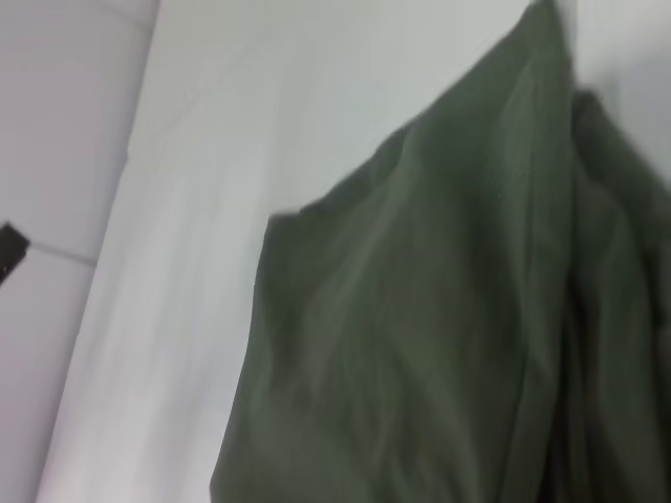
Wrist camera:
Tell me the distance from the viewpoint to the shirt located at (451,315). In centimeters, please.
29.2 cm
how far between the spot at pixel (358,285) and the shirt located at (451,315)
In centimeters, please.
7.8 cm
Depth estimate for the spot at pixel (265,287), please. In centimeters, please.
45.6 cm
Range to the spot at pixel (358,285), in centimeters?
35.8 cm
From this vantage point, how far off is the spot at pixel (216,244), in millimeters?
580 mm
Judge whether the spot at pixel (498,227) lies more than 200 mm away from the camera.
Yes
